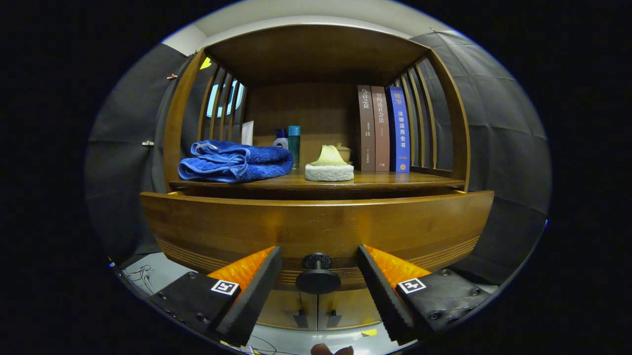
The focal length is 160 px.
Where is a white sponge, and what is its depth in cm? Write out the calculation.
Pixel: (326, 173)
Edge pixels: (305, 172), (353, 173)
Size in the image = sqrt((353 - 305)^2 + (173 - 172)^2) = 48 px
Real size ≈ 6.7 cm
Depth = focal length * real size / size in the image = 160 * 6.7 / 48 = 22.3 cm
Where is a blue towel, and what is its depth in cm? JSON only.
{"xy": [209, 168], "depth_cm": 19.3}
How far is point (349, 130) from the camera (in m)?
0.517
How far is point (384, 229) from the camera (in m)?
0.137
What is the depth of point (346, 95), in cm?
49.5
